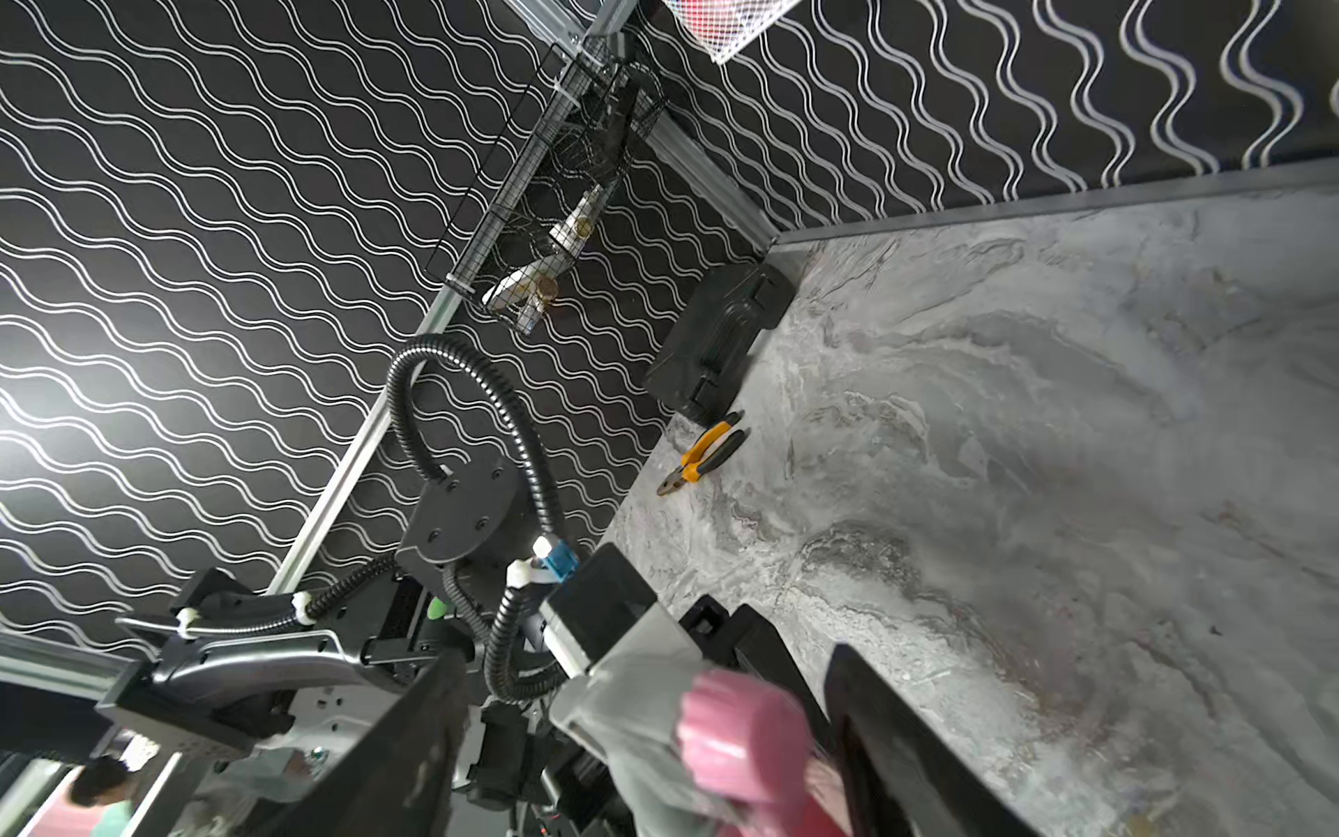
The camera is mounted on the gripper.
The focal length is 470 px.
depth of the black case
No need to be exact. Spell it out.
Six hundred seventy-eight millimetres.
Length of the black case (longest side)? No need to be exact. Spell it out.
Two hundred thirty-three millimetres.
